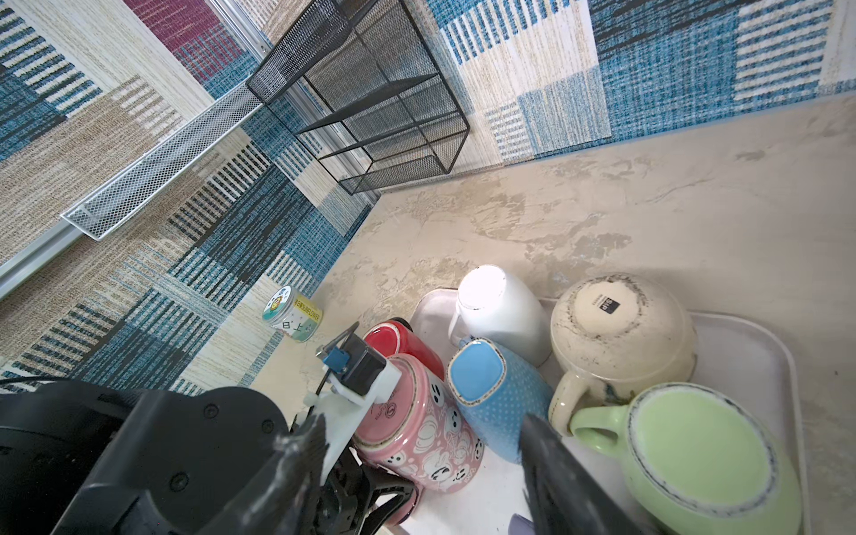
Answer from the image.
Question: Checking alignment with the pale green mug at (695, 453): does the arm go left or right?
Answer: right

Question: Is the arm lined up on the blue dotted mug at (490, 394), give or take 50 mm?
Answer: no

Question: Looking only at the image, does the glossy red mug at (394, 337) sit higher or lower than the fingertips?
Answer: higher

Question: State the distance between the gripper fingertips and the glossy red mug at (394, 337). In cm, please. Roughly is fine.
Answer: 25 cm

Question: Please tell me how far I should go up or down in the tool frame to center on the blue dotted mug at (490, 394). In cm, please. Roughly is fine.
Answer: down 10 cm

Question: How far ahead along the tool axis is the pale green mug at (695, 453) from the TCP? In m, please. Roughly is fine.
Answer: 0.03 m

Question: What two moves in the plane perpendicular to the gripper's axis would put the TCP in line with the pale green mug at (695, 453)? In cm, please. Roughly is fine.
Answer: right 14 cm and down 6 cm

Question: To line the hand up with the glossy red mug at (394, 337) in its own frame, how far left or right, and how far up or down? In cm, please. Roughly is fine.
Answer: left 3 cm and down 13 cm

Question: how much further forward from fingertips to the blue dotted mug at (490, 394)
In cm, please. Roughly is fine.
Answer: 10 cm

